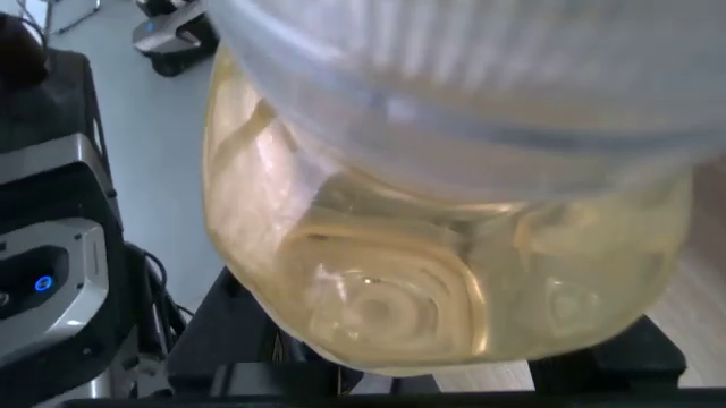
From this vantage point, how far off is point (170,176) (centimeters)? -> 158.9 centimeters
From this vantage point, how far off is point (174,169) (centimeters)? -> 160.3 centimeters
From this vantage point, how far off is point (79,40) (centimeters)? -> 228.1 centimeters
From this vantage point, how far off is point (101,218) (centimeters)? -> 44.6 centimeters
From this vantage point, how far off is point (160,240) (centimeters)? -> 143.3 centimeters
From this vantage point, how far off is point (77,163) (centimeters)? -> 44.2 centimeters
